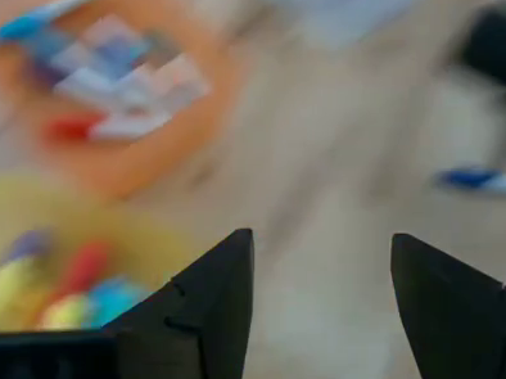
Q1. How much reach is still needed along the approach axis to get level with the yellow bin located at x=55, y=296?
A1. 3.8 inches

Q2. Determine the left-right offset of the yellow bin located at x=55, y=296 from the fingertips.
A2. 5.6 inches left

